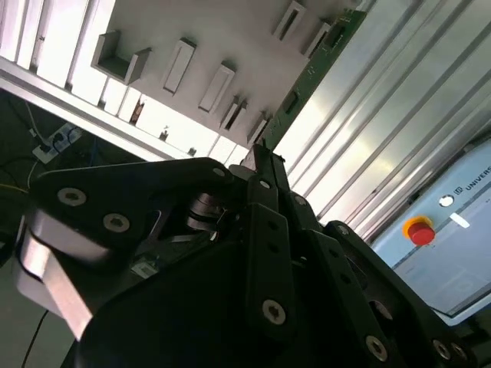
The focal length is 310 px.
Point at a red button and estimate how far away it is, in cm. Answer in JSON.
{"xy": [421, 231], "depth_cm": 37.5}
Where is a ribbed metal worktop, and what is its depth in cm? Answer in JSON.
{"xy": [383, 115], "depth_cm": 35.5}
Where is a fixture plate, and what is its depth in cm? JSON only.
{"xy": [223, 31], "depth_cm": 30.8}
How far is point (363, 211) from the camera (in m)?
0.426
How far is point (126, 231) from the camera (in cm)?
7.2
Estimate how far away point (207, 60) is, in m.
0.322
